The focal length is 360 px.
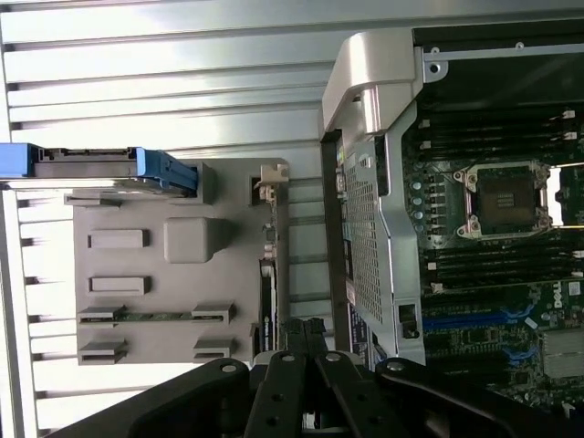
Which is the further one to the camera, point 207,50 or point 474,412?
point 207,50

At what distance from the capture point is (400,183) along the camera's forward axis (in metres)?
0.219

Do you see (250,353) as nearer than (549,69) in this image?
No

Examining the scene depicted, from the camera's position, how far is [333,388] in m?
0.090

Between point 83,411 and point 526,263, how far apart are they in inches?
18.82

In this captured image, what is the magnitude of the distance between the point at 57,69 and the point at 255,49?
0.676 ft

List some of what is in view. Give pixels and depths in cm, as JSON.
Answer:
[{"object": "gpu", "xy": [267, 307], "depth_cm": 29.0}, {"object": "bracket", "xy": [271, 178], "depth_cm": 24.5}]

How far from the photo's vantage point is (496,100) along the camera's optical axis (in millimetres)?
322

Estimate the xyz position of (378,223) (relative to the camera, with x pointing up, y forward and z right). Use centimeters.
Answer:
(0.0, 22.1, 5.3)

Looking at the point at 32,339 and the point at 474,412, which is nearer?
the point at 474,412

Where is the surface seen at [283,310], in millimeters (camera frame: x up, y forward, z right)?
(-88, 365, -8)

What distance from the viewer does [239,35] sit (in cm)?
36.6

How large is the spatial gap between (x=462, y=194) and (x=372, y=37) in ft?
0.688

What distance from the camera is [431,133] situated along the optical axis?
1.133ft

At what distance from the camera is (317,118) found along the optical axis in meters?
0.367

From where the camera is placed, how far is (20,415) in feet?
1.220

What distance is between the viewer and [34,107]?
0.366 metres

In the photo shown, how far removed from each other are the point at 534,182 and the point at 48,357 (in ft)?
1.728
